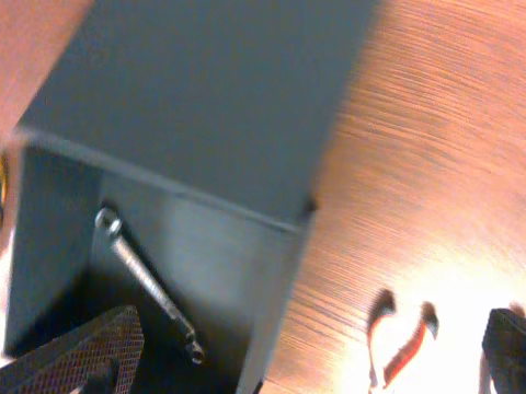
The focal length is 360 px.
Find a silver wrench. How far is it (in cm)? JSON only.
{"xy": [107, 222], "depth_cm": 32.9}
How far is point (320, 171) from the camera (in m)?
0.284
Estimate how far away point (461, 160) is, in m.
0.261
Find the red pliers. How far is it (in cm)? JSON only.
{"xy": [387, 368], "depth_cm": 30.3}
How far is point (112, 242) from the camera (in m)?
0.332
